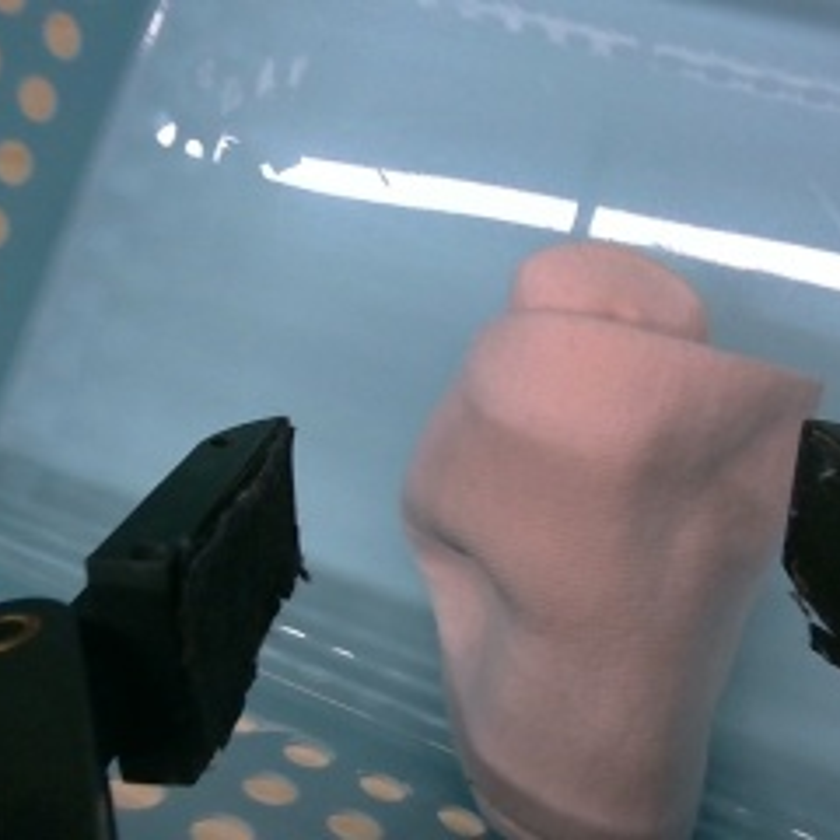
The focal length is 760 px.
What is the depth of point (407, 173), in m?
0.170
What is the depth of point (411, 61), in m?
0.172
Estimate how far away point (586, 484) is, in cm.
10.9
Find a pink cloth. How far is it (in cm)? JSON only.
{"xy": [596, 491], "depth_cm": 10.9}
